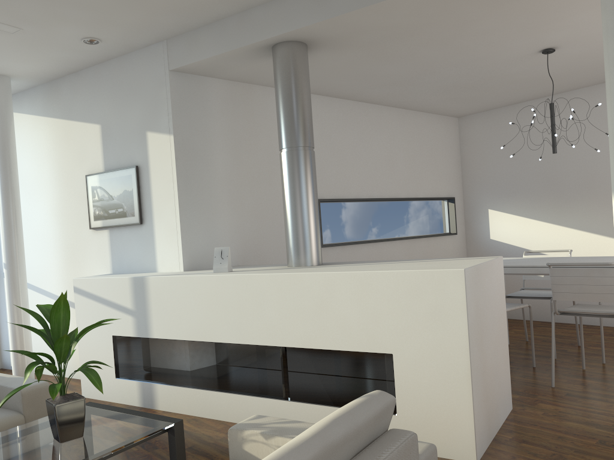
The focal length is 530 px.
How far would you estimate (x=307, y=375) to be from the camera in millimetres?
2739

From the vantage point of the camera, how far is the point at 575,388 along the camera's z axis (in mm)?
3191

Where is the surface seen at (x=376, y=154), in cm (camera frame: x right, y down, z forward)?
(65, -83, 494)

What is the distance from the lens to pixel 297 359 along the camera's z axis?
9.07ft

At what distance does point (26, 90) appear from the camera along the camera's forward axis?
14.6 feet

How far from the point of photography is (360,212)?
4.90 m

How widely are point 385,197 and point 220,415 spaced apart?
2718 mm

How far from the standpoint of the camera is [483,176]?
568cm

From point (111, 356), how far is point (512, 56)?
11.4ft

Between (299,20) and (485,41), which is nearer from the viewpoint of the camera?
(299,20)

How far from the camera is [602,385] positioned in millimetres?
3211

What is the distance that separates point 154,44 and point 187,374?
2.21 m

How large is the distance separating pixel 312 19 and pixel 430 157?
2.86 metres

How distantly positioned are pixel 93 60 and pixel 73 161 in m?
0.80

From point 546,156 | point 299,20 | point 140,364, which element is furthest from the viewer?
point 546,156

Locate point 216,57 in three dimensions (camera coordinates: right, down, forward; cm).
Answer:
(-58, -119, 337)

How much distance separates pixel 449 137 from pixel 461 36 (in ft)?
8.25

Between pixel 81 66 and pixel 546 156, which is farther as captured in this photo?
pixel 546 156

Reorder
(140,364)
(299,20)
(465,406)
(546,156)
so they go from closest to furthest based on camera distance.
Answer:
(465,406)
(299,20)
(140,364)
(546,156)

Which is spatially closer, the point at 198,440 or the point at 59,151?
the point at 198,440

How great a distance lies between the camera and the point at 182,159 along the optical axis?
3.61m

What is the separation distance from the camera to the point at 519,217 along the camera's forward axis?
5.42 metres

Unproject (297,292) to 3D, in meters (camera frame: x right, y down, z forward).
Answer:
(-0.05, 0.25, 2.74)
